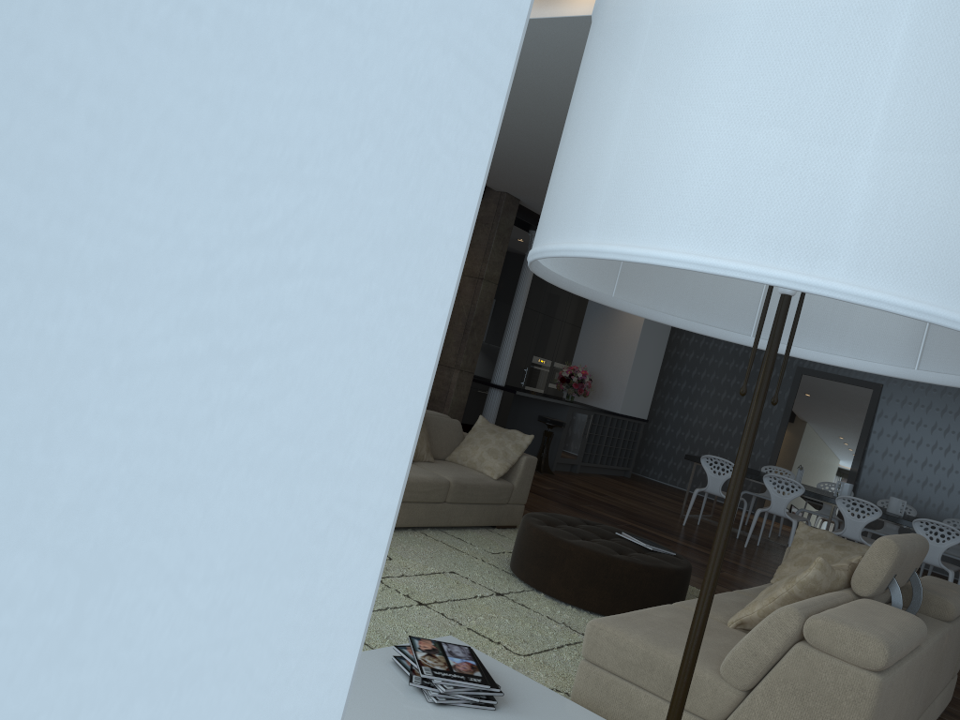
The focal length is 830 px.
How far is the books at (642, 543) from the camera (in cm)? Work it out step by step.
Edges: (615, 532), (673, 555)
Physical size ~ 38.3 cm
Size in pixels = sqrt((673 - 615)**2 + (555 - 532)**2) = 62 px
Distance from the camera = focal length * physical size / size in pixels = 830 * 38.3 / 62 = 512.7 cm
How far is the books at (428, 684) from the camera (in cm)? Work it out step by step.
Edges: (392, 659), (484, 701)
Physical size ~ 32.1 cm
Size in pixels = sqrt((484 - 392)**2 + (701 - 659)**2) = 101 px
Distance from the camera = focal length * physical size / size in pixels = 830 * 32.1 / 101 = 263.8 cm
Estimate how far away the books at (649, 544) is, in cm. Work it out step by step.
Edges: (616, 532), (673, 556)
Physical size ~ 37.9 cm
Size in pixels = sqrt((673 - 616)**2 + (556 - 532)**2) = 62 px
Distance from the camera = focal length * physical size / size in pixels = 830 * 37.9 / 62 = 507.4 cm
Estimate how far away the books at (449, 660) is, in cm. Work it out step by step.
Edges: (409, 636), (499, 690)
Physical size ~ 33.1 cm
Size in pixels = sqrt((499 - 409)**2 + (690 - 636)**2) = 105 px
Distance from the camera = focal length * physical size / size in pixels = 830 * 33.1 / 105 = 261.6 cm
